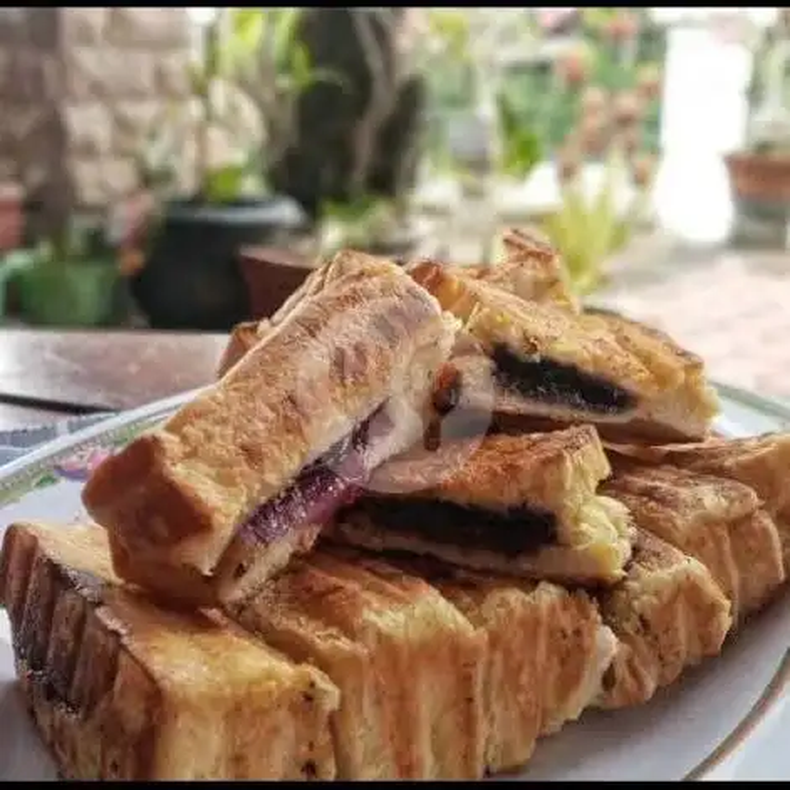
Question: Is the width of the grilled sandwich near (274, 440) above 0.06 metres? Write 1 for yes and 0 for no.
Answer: 0

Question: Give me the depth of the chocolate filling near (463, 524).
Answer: 43.7 centimetres

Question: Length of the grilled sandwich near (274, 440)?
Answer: 9.5 centimetres

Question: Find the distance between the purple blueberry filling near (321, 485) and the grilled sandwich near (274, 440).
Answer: 2.0 centimetres

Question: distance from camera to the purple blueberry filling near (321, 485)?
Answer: 42.8 centimetres

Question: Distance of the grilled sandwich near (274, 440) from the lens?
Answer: 41.5 centimetres

